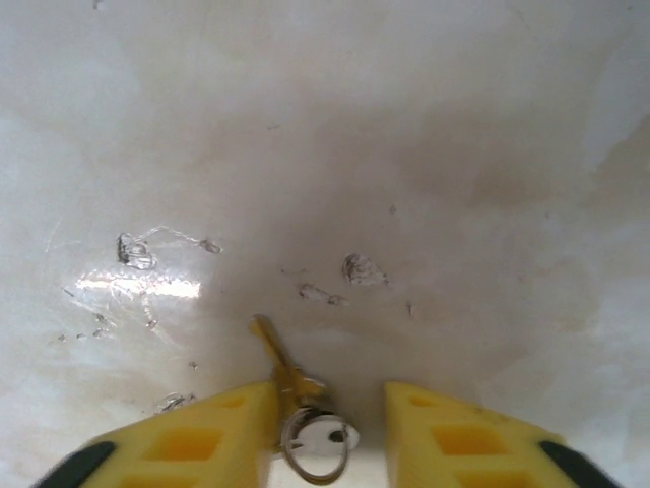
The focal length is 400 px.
The camera depth at pixel [18, 436] is 9 cm.
The range from the camera to the small brass-coloured metal key @ [276, 356] is 9 cm.
The real-world distance between the small brass-coloured metal key @ [276, 356] and pixel [18, 436] is approximately 7 cm.
The distance between the lens and pixel [610, 108] is 7 cm.
